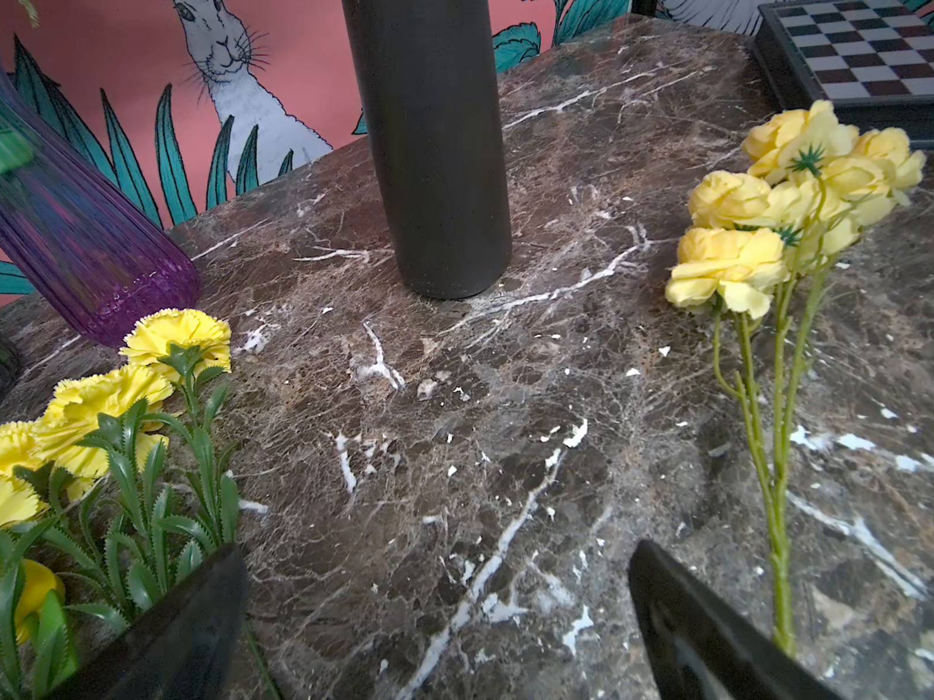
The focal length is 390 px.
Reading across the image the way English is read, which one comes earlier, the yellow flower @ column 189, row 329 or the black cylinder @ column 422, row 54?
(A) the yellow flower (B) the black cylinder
A
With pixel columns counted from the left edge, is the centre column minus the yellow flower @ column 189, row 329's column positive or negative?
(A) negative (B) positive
B
